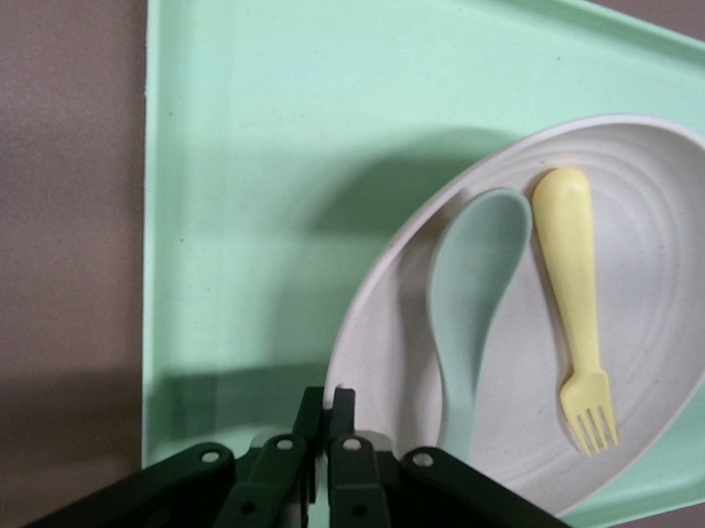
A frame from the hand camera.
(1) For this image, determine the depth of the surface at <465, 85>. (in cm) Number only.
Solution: 16.7
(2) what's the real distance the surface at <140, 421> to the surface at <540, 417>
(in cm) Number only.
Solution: 17.9
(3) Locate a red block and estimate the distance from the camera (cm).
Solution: Red block not found
